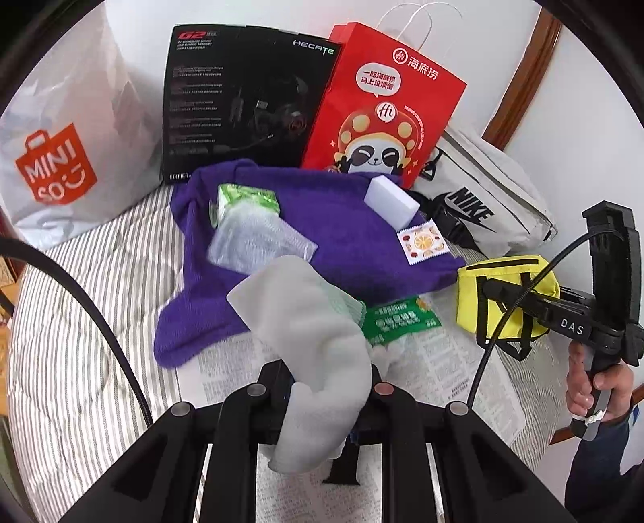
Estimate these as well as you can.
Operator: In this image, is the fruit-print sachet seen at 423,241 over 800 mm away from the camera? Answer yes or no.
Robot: no
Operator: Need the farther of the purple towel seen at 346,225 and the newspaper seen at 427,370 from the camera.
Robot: the purple towel
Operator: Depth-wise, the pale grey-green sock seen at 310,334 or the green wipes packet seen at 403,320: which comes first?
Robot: the pale grey-green sock
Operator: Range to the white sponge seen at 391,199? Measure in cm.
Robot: roughly 35.0 cm
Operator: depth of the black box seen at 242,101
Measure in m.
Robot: roughly 0.239 m
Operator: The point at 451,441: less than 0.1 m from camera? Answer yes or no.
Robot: yes
